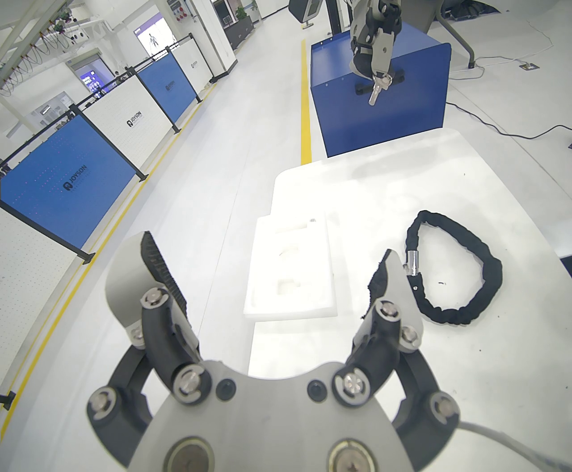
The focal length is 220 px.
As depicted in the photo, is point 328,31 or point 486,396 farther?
point 328,31

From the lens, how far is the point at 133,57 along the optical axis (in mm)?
4889

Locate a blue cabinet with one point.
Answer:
(402,111)

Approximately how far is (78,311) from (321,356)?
2.392m

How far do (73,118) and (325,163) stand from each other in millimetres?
3291

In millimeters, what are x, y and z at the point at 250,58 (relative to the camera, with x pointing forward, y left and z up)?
(5464, 609, 4799)

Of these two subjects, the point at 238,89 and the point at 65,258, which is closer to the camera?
the point at 65,258

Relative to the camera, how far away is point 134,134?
10.535 ft

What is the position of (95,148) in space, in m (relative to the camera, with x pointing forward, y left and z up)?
(2.614, 2.284, 1.171)

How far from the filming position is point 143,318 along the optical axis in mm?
76

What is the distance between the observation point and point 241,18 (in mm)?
5716

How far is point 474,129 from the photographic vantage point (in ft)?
4.574

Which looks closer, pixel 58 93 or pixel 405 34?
pixel 405 34

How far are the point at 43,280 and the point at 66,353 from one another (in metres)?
0.898

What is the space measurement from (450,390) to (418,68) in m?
0.800

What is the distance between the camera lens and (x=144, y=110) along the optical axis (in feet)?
11.170

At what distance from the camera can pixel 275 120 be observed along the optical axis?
8.654 ft

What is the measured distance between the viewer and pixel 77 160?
2.404 meters
